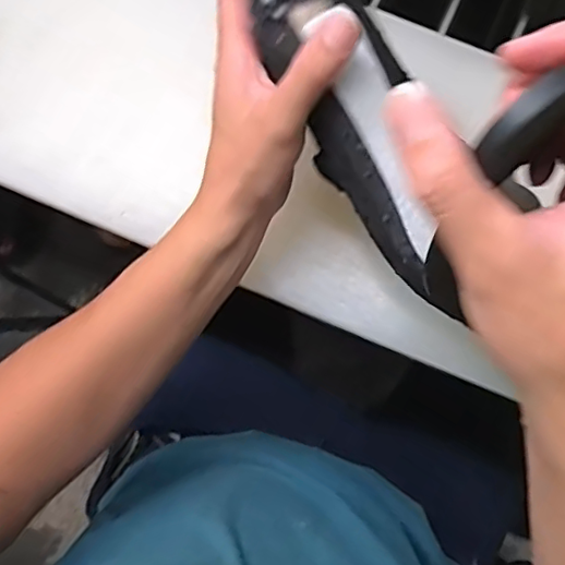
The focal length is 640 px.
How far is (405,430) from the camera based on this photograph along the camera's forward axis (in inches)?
28.00

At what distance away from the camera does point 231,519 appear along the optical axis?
0.433m

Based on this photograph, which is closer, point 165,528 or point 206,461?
point 165,528

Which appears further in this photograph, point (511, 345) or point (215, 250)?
point (215, 250)

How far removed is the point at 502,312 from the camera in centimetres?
22.1

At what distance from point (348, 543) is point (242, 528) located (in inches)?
2.64

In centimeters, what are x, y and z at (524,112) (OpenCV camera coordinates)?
(7.7, -5.4, 19.3)

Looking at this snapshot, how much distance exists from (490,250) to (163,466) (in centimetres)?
40.6

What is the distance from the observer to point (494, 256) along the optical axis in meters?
0.212

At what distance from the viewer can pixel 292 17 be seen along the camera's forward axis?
0.345 meters

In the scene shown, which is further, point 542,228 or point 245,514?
point 245,514

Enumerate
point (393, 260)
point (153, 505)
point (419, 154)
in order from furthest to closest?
point (153, 505) > point (393, 260) > point (419, 154)

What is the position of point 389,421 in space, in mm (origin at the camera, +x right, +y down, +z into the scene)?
(121, 152, 712)

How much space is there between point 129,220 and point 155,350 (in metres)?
0.115

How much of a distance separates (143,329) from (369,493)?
20.5 centimetres

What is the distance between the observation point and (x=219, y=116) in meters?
0.383

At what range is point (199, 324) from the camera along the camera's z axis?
43.4cm

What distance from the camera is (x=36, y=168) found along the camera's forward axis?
0.501 m

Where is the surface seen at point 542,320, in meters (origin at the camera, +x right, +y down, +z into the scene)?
(0.092, 0.013, 0.216)

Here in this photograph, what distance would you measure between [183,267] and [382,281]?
14.6cm

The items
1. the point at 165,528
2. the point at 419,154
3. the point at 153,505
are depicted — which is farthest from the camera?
the point at 153,505

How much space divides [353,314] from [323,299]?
2.4 centimetres

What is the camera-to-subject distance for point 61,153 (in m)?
0.500
